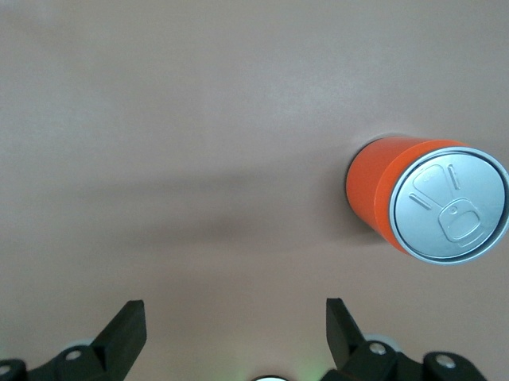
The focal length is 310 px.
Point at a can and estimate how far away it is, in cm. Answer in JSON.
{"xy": [432, 194], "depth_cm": 40.4}
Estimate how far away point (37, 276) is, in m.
0.674
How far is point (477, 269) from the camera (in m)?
0.630
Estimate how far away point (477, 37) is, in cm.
54.6
